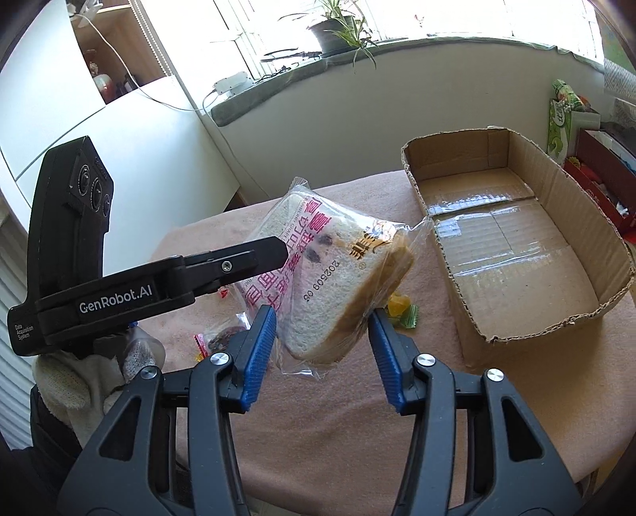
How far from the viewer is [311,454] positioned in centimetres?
13.8

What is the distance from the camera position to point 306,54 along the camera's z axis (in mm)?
849

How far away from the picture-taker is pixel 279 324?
11.9cm

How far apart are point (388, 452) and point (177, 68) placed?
1022mm

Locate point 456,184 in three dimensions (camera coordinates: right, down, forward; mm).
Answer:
(177, -85, 274)

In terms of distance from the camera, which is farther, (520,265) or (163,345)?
(163,345)

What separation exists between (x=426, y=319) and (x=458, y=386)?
13.0cm

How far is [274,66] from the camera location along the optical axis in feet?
3.433

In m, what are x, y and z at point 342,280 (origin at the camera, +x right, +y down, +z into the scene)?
(0.010, 0.013, 0.106)

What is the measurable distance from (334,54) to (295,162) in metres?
0.377

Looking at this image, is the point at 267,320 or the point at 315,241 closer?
the point at 267,320

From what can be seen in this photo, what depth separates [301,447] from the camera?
144 millimetres

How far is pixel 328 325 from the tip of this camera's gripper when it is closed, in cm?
2.6

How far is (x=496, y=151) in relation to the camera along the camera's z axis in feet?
0.820

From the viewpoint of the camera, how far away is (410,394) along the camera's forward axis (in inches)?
2.50

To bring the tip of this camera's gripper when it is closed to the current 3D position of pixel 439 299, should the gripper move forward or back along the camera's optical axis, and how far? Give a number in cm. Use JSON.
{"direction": "forward", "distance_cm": 6.3}

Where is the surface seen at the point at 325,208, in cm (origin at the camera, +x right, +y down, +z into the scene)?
(0.3, -2.3, 13.3)

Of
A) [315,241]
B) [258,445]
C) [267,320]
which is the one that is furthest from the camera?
[258,445]

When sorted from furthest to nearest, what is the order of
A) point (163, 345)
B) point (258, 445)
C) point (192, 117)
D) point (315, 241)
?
point (192, 117) > point (163, 345) > point (258, 445) > point (315, 241)

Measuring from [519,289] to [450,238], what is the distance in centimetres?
9.0

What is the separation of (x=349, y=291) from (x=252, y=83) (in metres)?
0.888

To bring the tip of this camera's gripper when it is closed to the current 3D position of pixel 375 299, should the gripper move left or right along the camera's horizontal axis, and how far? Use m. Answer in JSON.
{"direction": "right", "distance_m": 0.024}

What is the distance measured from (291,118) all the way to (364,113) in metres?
0.219

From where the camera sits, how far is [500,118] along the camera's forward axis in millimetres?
528

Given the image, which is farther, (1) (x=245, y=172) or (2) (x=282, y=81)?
(1) (x=245, y=172)

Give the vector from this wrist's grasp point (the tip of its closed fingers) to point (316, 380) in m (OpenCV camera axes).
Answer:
(-0.004, 0.073, 0.056)

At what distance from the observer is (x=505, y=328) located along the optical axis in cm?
14.4
